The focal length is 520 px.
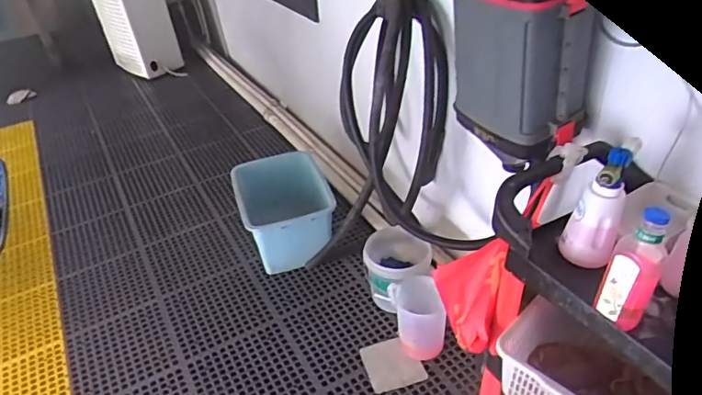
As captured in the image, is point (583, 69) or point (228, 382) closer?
point (583, 69)

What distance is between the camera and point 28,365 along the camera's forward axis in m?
2.312

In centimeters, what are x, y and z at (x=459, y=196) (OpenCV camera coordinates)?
(45.4, -0.6, 215.5)

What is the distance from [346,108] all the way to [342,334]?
3.072ft

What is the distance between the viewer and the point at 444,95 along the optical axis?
1.952 m

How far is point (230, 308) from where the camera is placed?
8.011 ft

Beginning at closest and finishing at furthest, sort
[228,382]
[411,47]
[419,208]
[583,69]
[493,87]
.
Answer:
[583,69] < [493,87] < [411,47] < [228,382] < [419,208]

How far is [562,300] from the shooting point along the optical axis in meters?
1.051

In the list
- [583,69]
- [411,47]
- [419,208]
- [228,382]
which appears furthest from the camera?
[419,208]

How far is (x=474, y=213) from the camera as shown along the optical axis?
1.951 metres

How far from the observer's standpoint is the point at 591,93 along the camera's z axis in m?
1.293

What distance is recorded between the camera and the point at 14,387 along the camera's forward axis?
2.211 m

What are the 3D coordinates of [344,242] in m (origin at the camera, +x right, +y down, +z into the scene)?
(-0.035, 0.230, 2.610)

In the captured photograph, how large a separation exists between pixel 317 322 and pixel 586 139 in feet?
4.478

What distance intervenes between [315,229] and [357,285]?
0.335 meters

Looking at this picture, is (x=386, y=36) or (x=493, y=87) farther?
(x=386, y=36)

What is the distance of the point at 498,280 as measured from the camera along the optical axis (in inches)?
49.30

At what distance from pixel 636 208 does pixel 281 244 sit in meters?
1.511

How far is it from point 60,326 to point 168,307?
0.533m

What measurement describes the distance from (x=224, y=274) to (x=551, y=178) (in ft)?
6.077

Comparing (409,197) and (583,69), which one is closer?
(583,69)

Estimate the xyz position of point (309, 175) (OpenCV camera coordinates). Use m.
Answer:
(-0.212, -0.109, 2.617)

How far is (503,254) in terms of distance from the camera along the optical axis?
4.183ft
